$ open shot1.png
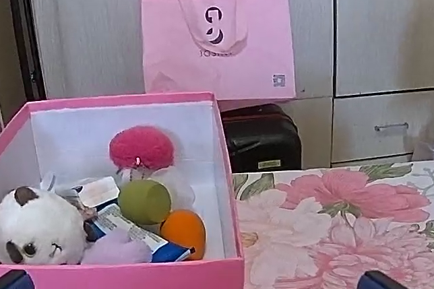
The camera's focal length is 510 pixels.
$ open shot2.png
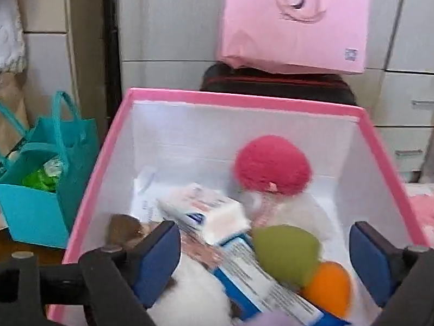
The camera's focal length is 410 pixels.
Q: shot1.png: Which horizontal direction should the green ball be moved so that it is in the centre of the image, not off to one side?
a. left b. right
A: b
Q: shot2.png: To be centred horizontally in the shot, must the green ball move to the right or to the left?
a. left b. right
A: a
